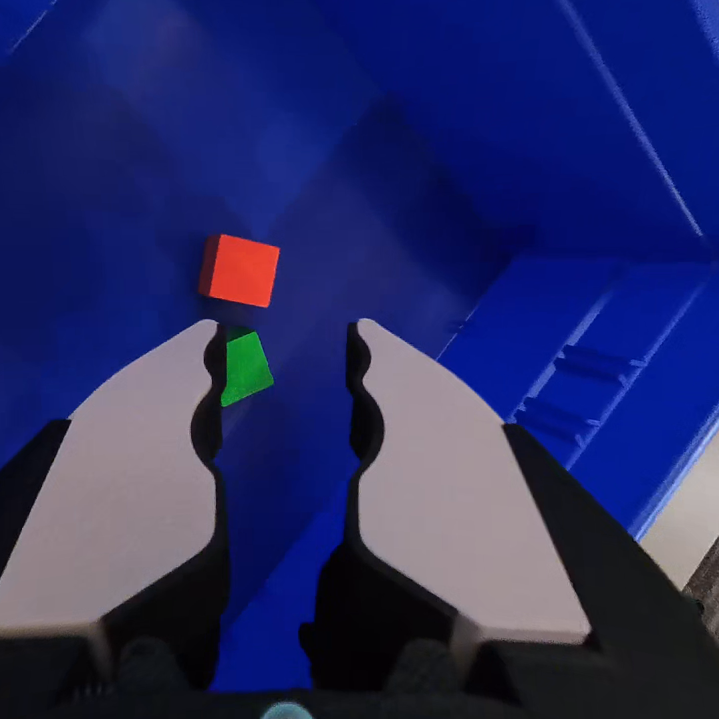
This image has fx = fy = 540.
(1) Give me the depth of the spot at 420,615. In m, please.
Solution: About 0.07 meters.
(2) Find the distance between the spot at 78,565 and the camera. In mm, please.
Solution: The depth is 64 millimeters.
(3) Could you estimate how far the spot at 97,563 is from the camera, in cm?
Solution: It's 6 centimeters away.
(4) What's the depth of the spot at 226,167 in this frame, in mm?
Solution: That's 181 millimeters.
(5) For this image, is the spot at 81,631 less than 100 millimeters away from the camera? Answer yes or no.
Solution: Yes.
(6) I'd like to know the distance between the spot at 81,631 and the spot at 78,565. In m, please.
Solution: It's about 0.01 meters.
